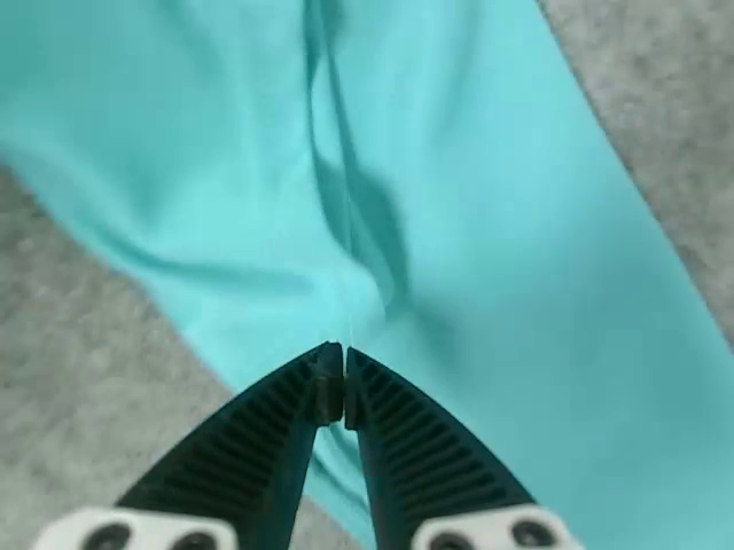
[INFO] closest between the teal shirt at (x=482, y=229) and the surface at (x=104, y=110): The surface at (x=104, y=110).
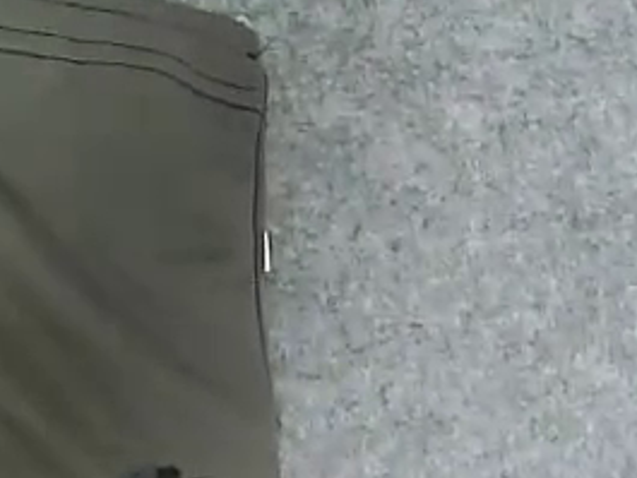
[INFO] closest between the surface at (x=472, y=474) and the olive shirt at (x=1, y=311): The olive shirt at (x=1, y=311).
